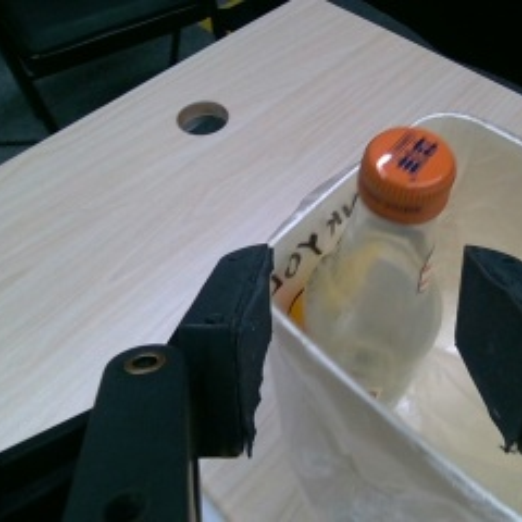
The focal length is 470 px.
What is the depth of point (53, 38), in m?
0.886
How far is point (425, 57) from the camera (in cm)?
52.5
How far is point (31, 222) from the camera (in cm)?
37.9
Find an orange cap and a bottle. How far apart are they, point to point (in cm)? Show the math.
Orange cap: at (407, 168), depth ≈ 13.8 cm
Bottle: at (373, 296), depth ≈ 16.9 cm
Difference across the image ≈ 4.1 cm
Depth difference = 16.9 − 13.8 = 3.1 cm
Total distance = √(difference across the image² + depth difference²) = √(4.1² + 3.1²) = 5.1 cm
